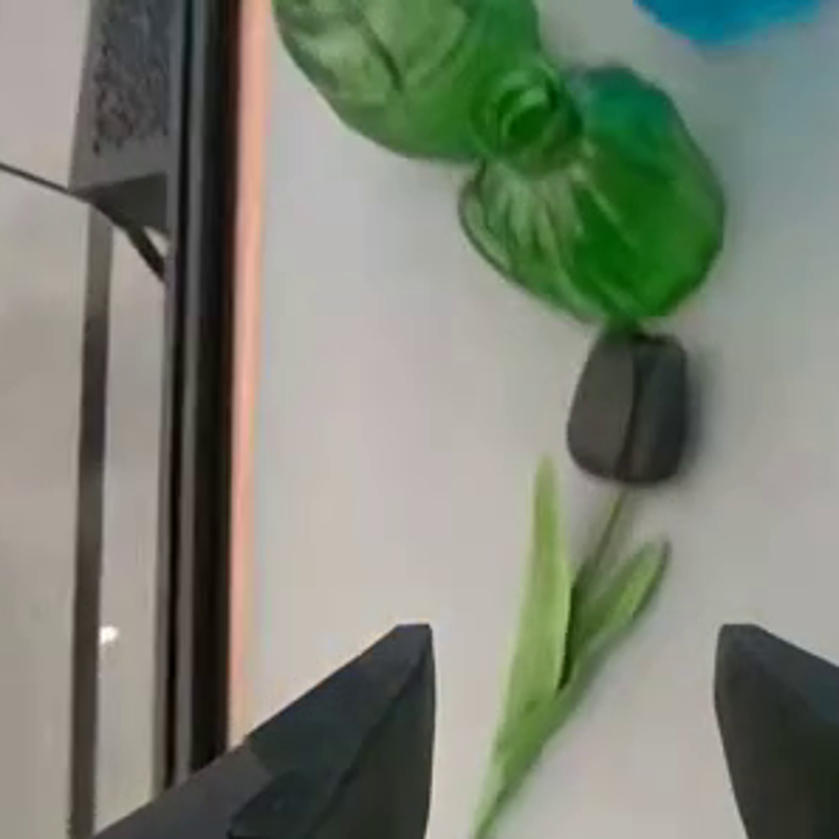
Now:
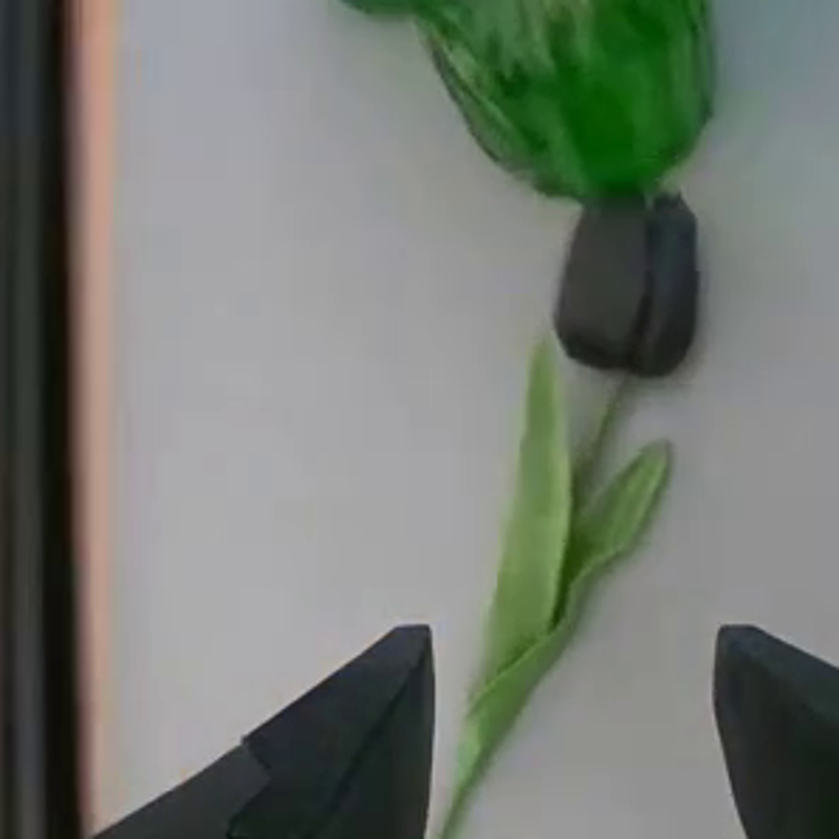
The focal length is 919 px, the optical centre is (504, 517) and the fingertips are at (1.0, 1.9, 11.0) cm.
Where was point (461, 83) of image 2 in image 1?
[487, 253]
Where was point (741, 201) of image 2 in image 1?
[736, 330]
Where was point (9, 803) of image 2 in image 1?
[170, 768]
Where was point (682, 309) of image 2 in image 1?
[671, 428]
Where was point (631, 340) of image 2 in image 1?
[621, 459]
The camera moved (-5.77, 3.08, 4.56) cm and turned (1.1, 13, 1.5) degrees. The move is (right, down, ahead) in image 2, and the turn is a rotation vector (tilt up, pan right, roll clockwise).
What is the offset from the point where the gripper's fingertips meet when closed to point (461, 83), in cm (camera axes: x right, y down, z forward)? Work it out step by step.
Same point in image 1: (487, 253)
Lens distortion: small
With the camera's turn undone = (487, 253) rotated by (-1.1, -13, -1.5) degrees = (268, 267)
Disparity in x = 268 - 461 = -193 px
Pixels from centre = 268 - 504 = -236 px
Depth = (focal length * move right - pixels from centre * move ahead) / disparity = (919 * (-5.77) - (-236) * 4.56) / (-193) = (-5302.63 - (-1076.16)) / (-193) = -4226.47 / (-193) = 21.9 cm
Right of the camera = (x - centre x) * depth / focal length = (461 - 504) * 21.9 / 919 = -1.0 cm
Down from the camera = (y - centre y) * depth / focal length = (83 - 517) * 21.9 / 919 = -10.3 cm
From the fingertips = (right, down, depth) - fingertips = (-1.0, -10.3, 21.9) - (1.0, 1.9, 11.0) = (-2.0, -12.2, 10.9) cm
Between the fingers? no
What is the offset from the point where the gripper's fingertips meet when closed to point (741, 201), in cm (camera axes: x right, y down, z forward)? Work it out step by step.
Same point in image 1: (736, 330)
Lens distortion: small
With the camera's turn undone = (736, 330) rotated by (-1.1, -13, -1.5) degrees = (518, 350)
Disparity in x = 518 - 741 = -223 px
Pixels from centre = 518 - 504 = 14 px
Depth = (focal length * move right - pixels from centre * move ahead) / disparity = (919 * (-5.77) - 14 * 4.56) / (-223) = (-5302.63 - 63.84) / (-223) = -5366.47 / (-223) = 24.1 cm
Right of the camera = (x - centre x) * depth / focal length = (741 - 504) * 24.1 / 919 = 6.2 cm
Down from the camera = (y - centre y) * depth / focal length = (201 - 517) * 24.1 / 919 = -8.3 cm
From the fingertips = (right, down, depth) - fingertips = (6.2, -8.3, 24.1) - (1.0, 1.9, 11.0) = (5.2, -10.2, 13.1) cm
Between the fingers? no
